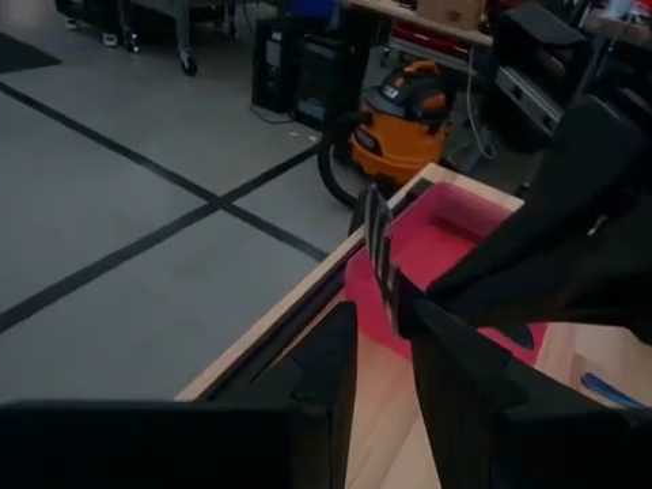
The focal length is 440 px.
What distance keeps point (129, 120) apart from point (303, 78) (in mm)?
1046

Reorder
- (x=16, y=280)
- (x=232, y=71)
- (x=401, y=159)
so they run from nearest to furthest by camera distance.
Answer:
(x=16, y=280) → (x=401, y=159) → (x=232, y=71)

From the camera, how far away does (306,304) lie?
439 millimetres

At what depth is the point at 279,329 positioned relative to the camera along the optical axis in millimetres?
412

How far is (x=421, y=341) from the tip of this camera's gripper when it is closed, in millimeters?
17

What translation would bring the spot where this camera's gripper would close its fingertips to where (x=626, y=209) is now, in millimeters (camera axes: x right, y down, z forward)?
(85, -32, 33)

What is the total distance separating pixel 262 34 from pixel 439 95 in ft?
4.170

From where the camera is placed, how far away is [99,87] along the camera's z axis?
9.341 feet

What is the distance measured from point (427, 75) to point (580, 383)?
1.991 meters

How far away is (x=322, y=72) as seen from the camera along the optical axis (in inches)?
103.99

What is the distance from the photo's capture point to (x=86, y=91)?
2.762 m

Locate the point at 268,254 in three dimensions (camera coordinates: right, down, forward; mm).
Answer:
(-234, 42, 1817)

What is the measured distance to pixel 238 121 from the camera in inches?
108.92

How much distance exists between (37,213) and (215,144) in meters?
0.974

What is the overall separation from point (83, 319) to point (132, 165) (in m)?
1.007

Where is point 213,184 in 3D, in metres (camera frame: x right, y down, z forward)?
(-0.543, -0.294, 2.179)

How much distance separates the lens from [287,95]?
2.881m

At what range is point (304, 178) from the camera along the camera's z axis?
92.62 inches

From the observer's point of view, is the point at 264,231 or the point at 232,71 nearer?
the point at 264,231

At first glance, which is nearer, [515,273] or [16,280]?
[515,273]

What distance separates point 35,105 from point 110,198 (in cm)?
105.1

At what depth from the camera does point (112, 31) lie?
349.1 cm

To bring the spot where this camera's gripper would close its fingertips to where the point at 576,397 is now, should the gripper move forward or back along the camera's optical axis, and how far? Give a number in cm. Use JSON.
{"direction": "back", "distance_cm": 4.9}

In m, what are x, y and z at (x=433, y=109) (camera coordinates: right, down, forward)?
(0.529, -0.661, 2.128)

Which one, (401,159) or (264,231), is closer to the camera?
(264,231)

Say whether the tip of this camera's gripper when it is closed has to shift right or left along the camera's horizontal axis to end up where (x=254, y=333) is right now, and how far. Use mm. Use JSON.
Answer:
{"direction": "left", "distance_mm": 81}

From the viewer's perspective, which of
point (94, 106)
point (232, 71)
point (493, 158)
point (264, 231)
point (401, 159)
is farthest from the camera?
point (232, 71)
